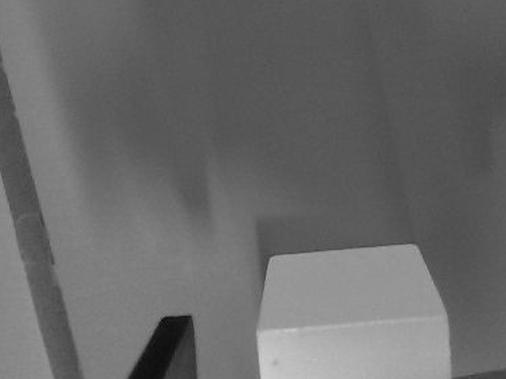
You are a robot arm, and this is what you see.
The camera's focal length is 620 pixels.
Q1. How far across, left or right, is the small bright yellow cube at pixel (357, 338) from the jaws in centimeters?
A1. Looks like 0.6 cm left.

